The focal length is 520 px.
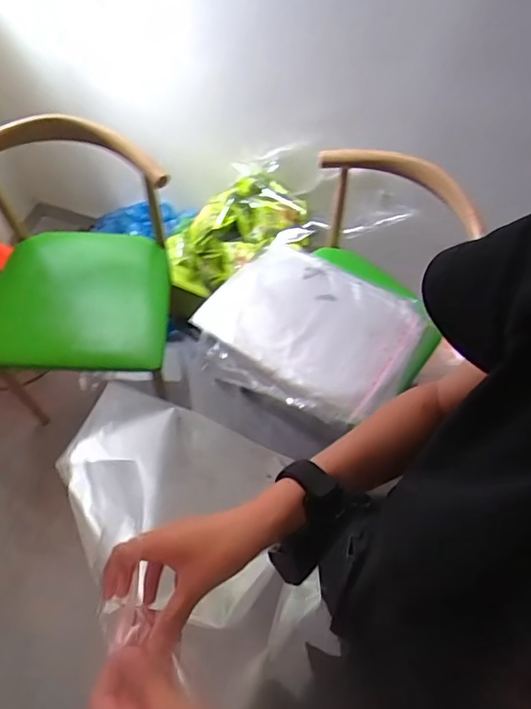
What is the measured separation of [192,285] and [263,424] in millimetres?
470

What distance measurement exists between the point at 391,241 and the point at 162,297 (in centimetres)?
65.9

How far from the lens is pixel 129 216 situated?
1.694 m

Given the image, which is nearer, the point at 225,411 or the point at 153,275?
the point at 153,275

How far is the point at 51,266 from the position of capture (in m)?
1.292

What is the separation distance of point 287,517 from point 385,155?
36.73 inches

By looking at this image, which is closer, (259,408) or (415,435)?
(415,435)

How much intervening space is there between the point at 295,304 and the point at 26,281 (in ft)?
2.210

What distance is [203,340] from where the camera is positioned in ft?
3.883

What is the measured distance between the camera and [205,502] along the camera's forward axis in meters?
0.624

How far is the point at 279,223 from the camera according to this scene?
4.610ft

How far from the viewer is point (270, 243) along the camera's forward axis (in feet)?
4.423

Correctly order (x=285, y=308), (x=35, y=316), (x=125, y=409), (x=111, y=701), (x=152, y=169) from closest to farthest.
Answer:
1. (x=111, y=701)
2. (x=125, y=409)
3. (x=152, y=169)
4. (x=285, y=308)
5. (x=35, y=316)

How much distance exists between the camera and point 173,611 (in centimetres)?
35.0

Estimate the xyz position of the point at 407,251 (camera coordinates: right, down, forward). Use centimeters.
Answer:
(39.6, -28.6, 144.1)

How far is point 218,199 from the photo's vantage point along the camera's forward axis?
1435 millimetres

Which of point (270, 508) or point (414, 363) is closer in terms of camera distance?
point (270, 508)

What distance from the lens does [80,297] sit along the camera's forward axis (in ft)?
4.488

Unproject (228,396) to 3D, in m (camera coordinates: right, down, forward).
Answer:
(-0.112, 0.126, 1.561)

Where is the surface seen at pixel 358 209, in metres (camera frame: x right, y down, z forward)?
(0.262, -0.410, 1.470)

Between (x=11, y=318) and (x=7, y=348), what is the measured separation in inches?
3.47

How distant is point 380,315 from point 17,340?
935mm

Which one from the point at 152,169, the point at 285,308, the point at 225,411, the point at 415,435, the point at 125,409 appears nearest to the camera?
the point at 415,435
